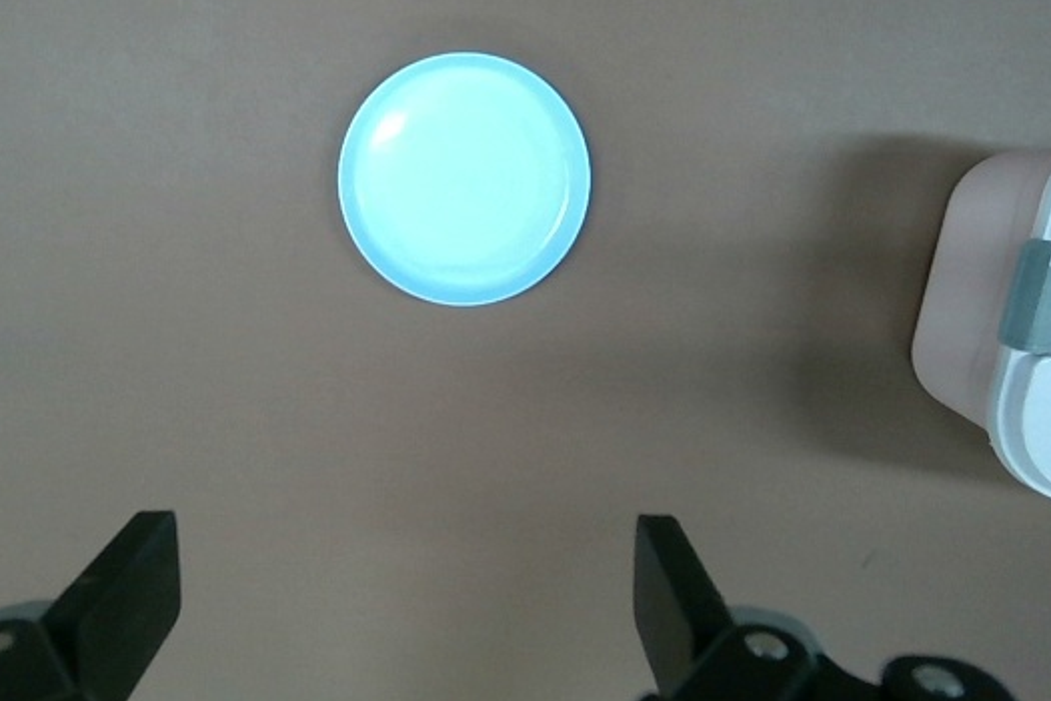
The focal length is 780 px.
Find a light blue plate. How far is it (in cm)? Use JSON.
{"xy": [463, 171], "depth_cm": 58.7}
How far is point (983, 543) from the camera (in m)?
0.626
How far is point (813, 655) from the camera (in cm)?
10.3
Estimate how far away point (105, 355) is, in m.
0.610
